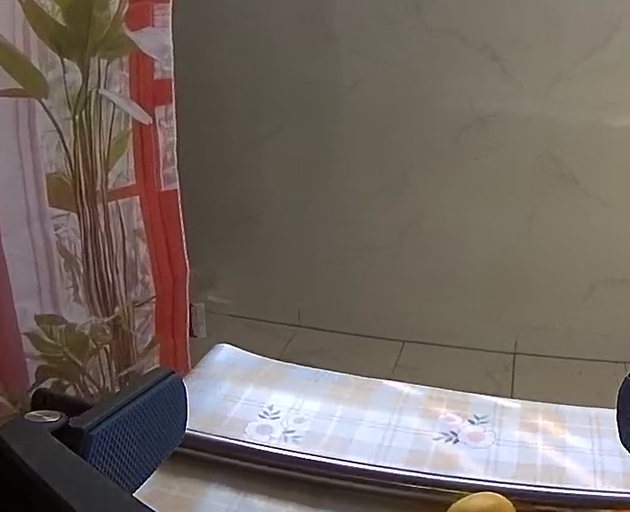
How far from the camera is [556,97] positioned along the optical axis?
1.464m

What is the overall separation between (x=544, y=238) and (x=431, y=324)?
0.382 meters

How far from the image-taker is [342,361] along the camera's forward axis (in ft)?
5.877

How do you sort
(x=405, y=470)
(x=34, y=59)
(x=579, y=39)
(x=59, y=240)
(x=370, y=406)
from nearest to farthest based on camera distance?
(x=405, y=470)
(x=370, y=406)
(x=34, y=59)
(x=59, y=240)
(x=579, y=39)

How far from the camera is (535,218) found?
157.9 cm

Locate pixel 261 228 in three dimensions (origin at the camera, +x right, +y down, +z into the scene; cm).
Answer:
(-14.4, -7.3, 181.4)

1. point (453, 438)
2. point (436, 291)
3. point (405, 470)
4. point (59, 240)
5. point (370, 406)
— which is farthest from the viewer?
point (436, 291)

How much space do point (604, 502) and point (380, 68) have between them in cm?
125.3

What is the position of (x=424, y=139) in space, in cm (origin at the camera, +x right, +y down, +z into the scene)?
(26.1, -28.2, 159.8)

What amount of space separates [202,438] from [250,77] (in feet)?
4.042

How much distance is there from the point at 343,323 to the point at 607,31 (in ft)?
3.346

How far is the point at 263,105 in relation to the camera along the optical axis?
5.562ft

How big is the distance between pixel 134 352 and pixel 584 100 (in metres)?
1.115

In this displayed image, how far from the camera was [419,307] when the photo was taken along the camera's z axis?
1.752 metres

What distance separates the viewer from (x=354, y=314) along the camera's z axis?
181.7 centimetres

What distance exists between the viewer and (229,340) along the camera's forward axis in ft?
6.102

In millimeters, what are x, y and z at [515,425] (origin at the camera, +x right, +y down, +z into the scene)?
(206, 181, 671)

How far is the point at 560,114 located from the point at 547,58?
136 mm

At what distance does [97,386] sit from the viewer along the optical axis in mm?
1065

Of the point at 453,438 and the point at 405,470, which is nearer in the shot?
the point at 405,470

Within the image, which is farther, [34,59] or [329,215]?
[329,215]

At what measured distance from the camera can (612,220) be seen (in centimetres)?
152.1

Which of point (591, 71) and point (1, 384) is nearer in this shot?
point (1, 384)
